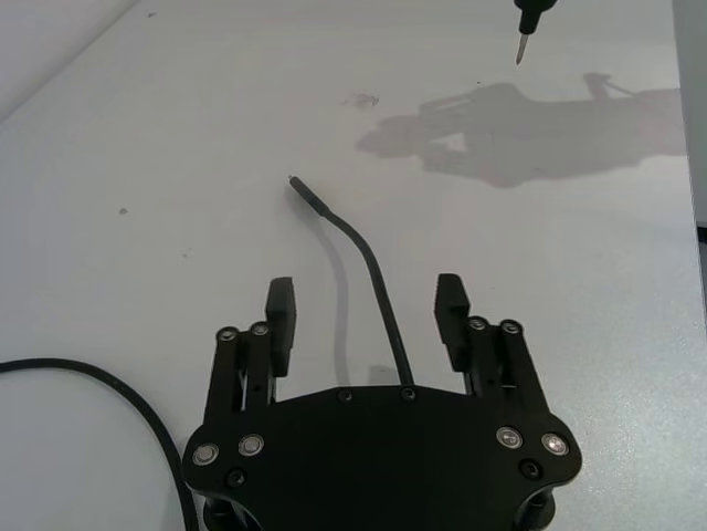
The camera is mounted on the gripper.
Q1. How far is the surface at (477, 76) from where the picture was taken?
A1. around 0.335 metres

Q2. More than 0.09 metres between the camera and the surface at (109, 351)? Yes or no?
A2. yes

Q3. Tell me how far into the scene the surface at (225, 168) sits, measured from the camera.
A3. around 0.282 metres

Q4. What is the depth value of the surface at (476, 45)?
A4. around 0.364 metres

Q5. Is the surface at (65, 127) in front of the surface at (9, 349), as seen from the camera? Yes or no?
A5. no

